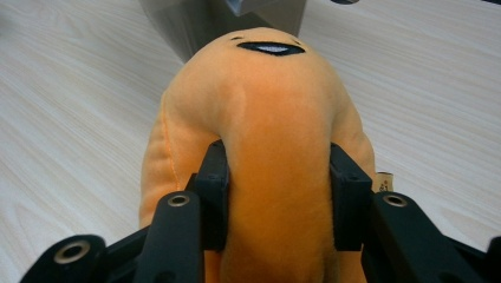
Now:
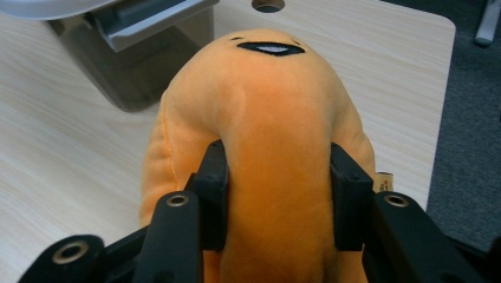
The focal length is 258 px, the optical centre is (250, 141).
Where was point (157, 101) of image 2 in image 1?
hidden
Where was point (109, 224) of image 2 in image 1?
hidden
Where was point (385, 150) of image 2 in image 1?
[482, 141]
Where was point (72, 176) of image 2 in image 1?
hidden
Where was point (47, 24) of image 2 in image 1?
out of view
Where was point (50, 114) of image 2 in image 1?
[140, 84]
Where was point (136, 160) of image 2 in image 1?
hidden
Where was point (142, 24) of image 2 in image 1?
out of view
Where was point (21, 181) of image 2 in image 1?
[118, 140]
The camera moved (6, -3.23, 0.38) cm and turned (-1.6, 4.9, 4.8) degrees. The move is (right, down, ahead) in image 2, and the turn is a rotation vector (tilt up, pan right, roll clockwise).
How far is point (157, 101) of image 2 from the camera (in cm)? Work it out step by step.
Same point in image 1: hidden, so can't triangulate
Estimated depth ≈ 27.8 cm
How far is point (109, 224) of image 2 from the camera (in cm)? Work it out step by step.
Same point in image 1: hidden, so can't triangulate
Estimated depth ≈ 21.1 cm
